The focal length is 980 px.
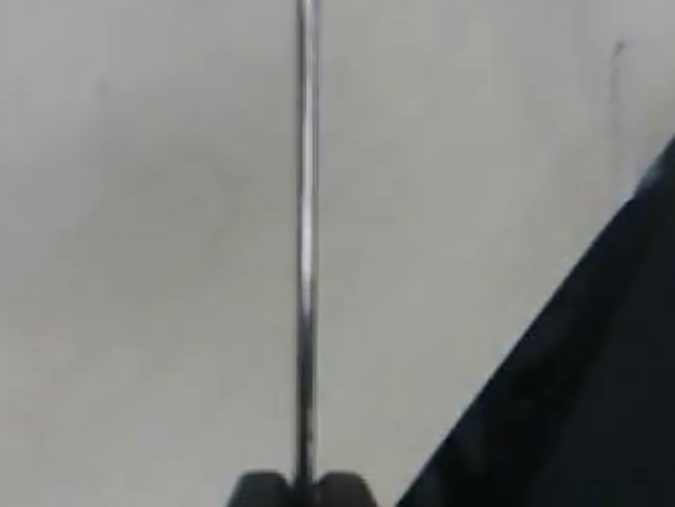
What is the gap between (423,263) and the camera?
12.88 inches

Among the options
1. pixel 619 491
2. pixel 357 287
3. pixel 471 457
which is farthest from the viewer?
pixel 619 491

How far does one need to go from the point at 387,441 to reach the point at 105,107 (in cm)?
14.1

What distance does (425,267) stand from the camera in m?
0.328

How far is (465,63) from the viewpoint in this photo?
343 mm

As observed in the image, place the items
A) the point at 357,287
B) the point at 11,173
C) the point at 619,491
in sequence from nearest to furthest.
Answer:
the point at 11,173, the point at 357,287, the point at 619,491

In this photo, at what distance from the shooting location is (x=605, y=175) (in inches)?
16.39

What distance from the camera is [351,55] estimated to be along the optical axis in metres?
0.301

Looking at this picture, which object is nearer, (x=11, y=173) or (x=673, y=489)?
(x=11, y=173)

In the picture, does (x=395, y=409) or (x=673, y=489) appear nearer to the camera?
(x=395, y=409)

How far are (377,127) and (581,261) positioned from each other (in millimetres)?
155

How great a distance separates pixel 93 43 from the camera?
0.235m

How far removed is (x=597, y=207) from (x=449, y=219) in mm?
100

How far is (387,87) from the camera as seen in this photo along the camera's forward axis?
0.313m

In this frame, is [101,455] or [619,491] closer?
[101,455]

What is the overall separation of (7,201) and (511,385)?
24.3 cm

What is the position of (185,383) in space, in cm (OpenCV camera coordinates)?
(-4.0, 3.4, 25.3)

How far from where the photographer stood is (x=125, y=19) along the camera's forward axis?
24.1 cm

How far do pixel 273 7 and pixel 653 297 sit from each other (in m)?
0.230

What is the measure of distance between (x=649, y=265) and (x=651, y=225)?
0.058 ft

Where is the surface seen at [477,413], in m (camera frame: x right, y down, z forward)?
(0.056, 0.064, 0.393)

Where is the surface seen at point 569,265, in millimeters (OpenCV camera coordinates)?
(92, 5, 396)

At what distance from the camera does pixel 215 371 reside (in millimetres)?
261
